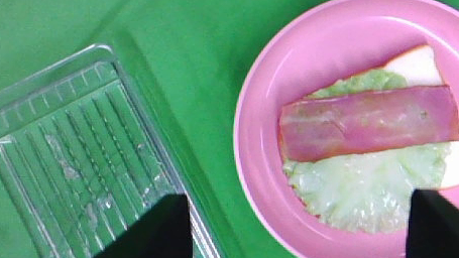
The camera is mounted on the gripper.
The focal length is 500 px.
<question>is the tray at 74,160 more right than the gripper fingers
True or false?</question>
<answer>false</answer>
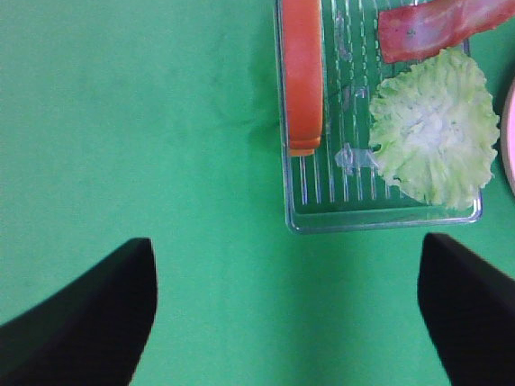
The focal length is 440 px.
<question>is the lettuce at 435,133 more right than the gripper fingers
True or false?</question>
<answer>true</answer>
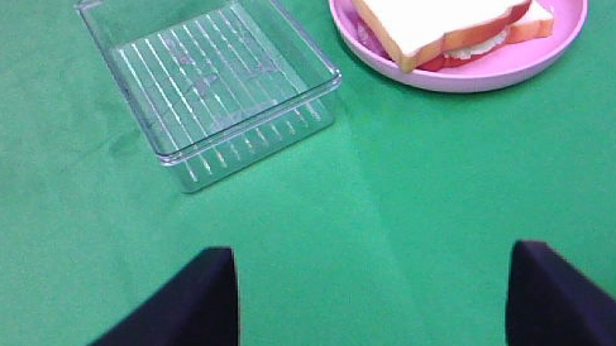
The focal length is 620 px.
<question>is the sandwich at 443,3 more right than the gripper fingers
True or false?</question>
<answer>true</answer>
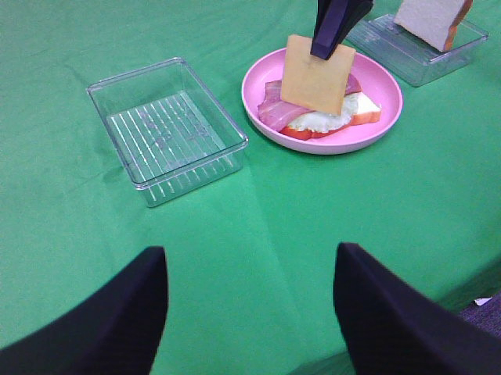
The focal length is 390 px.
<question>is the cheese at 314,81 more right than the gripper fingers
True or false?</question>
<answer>true</answer>
